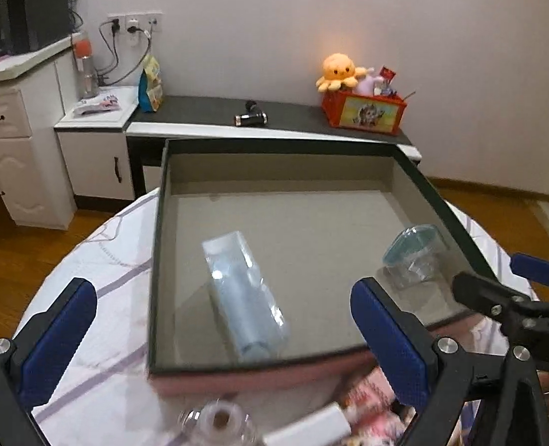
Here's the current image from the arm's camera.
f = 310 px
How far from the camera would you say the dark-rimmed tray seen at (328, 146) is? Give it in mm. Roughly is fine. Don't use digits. Three hundred forty-three millimetres.
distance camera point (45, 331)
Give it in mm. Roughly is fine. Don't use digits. Sixty-five millimetres.
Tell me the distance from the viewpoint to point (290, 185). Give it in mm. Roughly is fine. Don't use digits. Three hundred fifty-three millimetres.
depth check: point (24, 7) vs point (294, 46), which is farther Point (294, 46).
